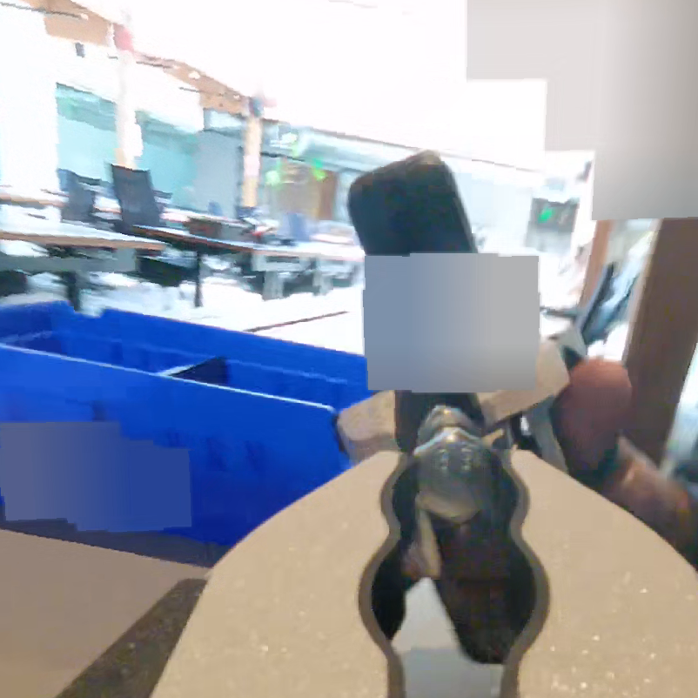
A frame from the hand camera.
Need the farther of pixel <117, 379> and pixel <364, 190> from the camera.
pixel <117, 379>
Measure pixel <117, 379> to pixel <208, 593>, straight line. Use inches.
13.9
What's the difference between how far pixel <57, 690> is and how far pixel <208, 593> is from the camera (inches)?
7.7
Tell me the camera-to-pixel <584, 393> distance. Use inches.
8.4
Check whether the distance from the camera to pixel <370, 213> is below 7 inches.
No.
